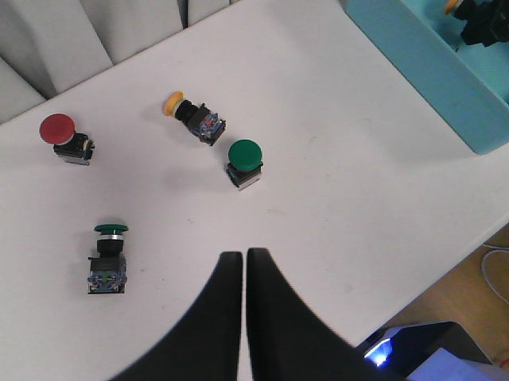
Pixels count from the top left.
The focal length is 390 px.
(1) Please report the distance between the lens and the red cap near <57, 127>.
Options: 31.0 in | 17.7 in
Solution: 17.7 in
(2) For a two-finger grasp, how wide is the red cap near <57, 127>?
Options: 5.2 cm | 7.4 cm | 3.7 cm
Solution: 3.7 cm
